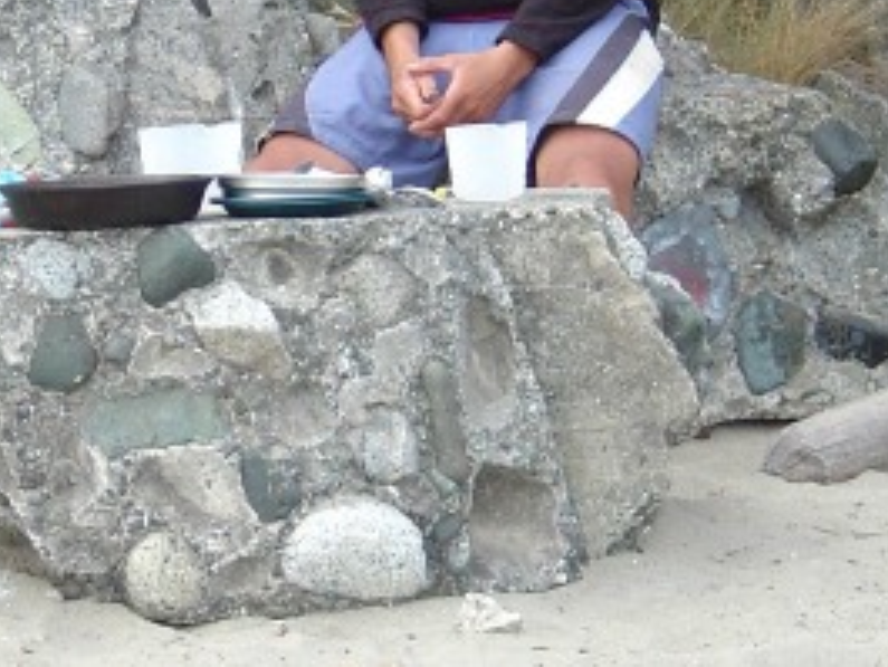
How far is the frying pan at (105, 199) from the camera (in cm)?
422.7
